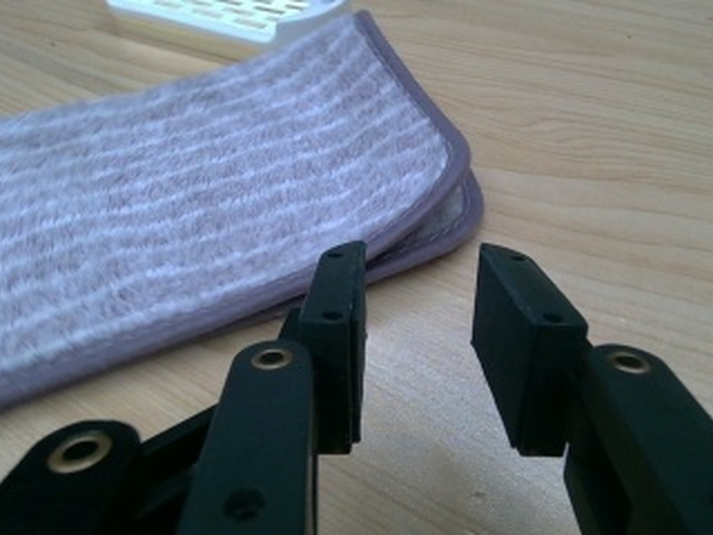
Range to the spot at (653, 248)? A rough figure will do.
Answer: Looks like 6 inches.
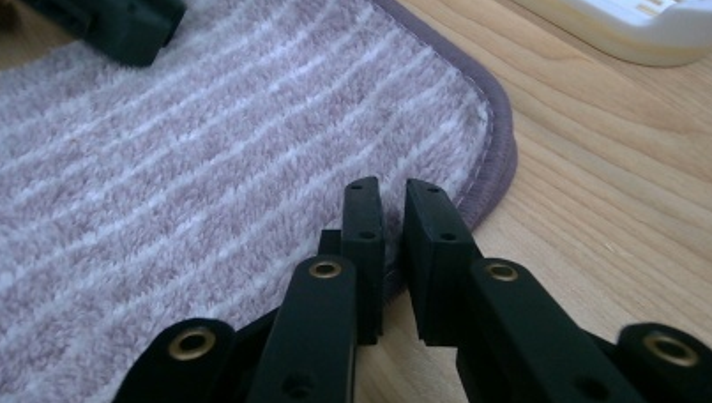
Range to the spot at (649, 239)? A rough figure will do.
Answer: Looks like 5 inches.
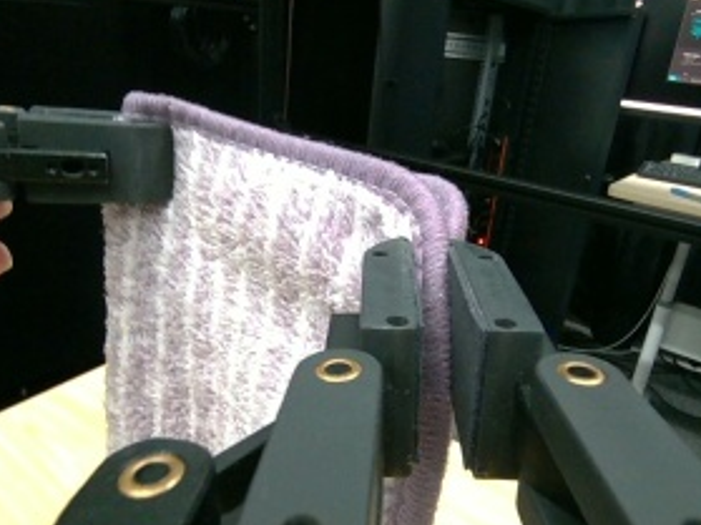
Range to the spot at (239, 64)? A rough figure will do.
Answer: Looks like 57 inches.
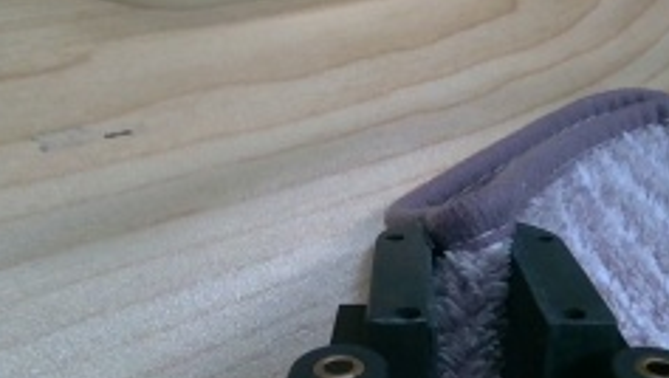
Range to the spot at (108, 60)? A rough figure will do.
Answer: Looks like 5 inches.
